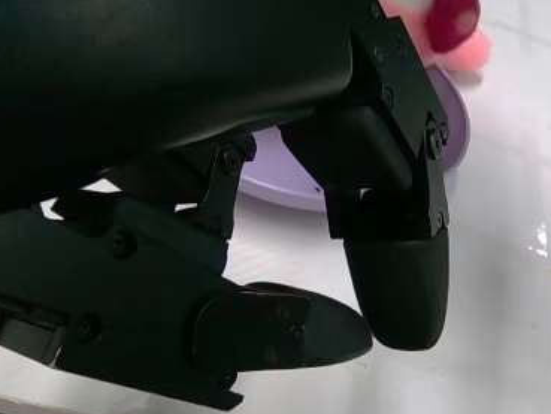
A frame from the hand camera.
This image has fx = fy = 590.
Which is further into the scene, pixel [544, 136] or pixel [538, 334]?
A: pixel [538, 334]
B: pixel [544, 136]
B
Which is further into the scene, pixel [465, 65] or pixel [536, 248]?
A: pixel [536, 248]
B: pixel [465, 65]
B
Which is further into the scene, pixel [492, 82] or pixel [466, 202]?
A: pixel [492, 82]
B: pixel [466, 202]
A
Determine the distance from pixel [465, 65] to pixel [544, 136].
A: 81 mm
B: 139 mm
A
